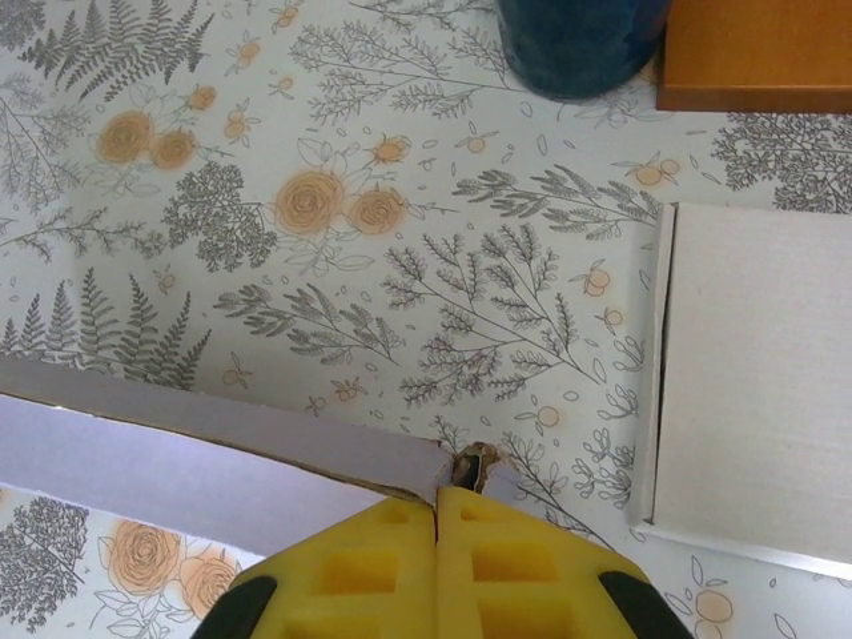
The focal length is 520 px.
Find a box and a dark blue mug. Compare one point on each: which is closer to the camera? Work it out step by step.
Box: pixel (743, 446), depth ≈ 18.5 cm
Dark blue mug: pixel (569, 49), depth ≈ 24.1 cm
Depths: 18.5 < 24.1
Closer to the camera: box
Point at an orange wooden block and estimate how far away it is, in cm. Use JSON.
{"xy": [738, 53], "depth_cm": 24.7}
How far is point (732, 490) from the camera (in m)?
0.182
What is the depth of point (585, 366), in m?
0.235
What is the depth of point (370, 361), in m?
0.256
